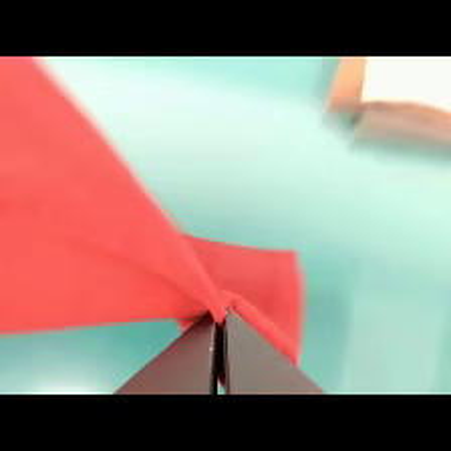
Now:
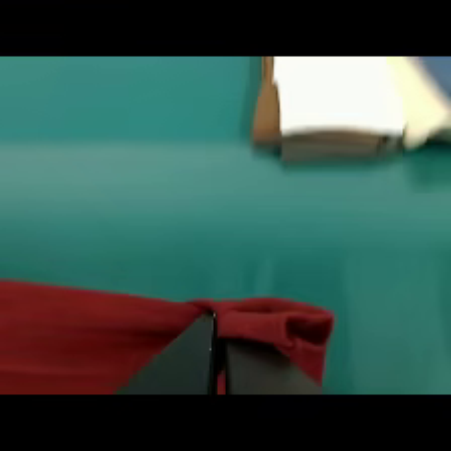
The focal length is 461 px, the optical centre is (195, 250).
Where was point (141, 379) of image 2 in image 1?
on the gripper
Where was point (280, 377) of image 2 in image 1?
on the gripper
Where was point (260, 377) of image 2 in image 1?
on the gripper
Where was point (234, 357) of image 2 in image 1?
on the gripper
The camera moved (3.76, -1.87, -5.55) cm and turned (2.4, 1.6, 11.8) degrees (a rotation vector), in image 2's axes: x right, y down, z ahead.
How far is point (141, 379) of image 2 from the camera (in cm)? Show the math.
Same point in image 1: it moves with the camera, so can't triangulate
Estimated depth ≈ 11.2 cm
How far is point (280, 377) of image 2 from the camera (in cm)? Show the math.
Same point in image 1: it moves with the camera, so can't triangulate
Estimated depth ≈ 11.1 cm
